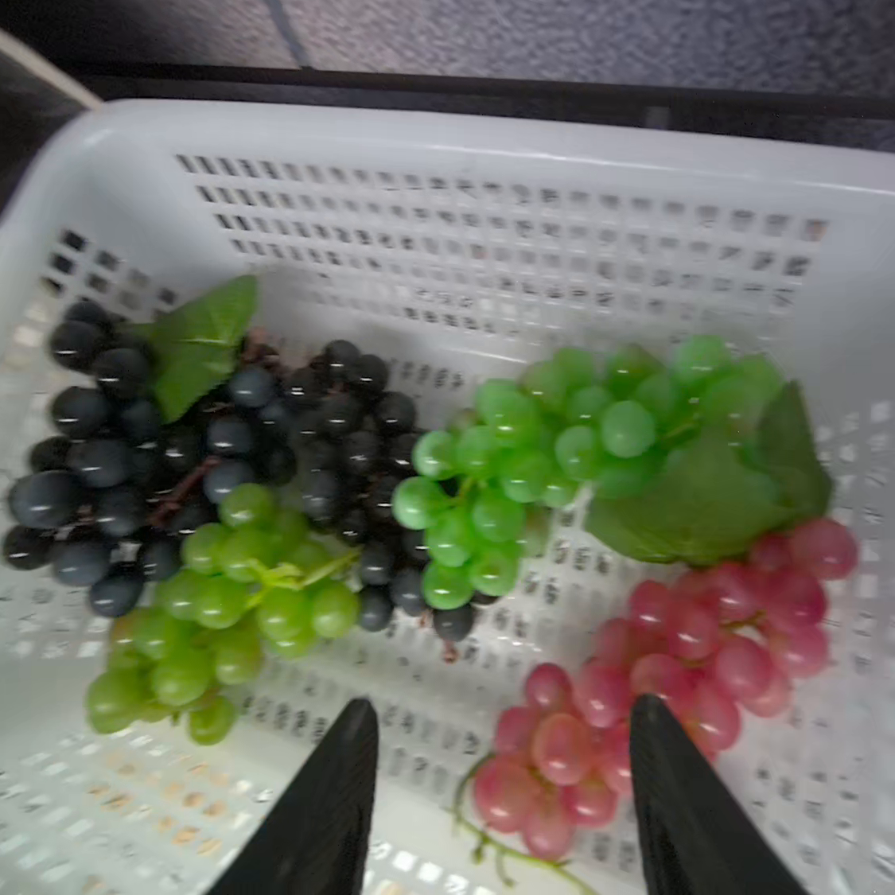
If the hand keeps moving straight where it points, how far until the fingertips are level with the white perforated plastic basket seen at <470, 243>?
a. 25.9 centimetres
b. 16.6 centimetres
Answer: b
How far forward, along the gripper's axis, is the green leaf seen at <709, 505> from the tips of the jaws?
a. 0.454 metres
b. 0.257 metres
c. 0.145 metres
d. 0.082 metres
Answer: d
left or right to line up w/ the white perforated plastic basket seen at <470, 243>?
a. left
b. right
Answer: a
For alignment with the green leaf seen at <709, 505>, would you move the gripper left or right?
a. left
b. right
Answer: b
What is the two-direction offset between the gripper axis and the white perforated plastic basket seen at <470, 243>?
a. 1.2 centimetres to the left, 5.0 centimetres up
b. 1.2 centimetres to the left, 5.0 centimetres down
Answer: a
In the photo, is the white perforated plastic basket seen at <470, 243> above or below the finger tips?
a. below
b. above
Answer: b
